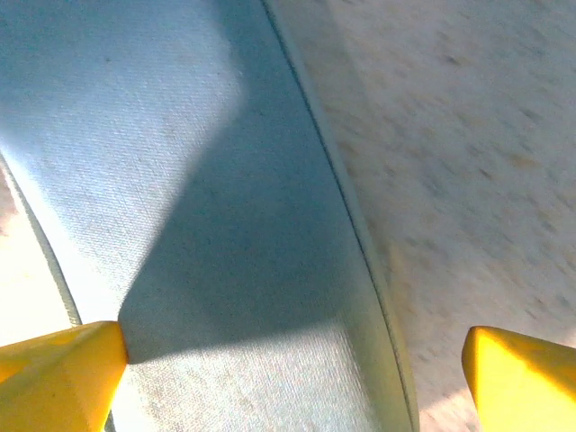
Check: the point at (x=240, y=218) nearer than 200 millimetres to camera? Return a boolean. true
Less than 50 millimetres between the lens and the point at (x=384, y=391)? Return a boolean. false
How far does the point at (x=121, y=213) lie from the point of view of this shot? I'd estimate 99 millimetres.
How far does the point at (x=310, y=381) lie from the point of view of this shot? The camera is 101 millimetres from the point at (x=310, y=381).
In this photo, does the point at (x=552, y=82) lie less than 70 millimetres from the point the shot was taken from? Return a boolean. false
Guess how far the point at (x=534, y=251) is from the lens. That's 112 millimetres.
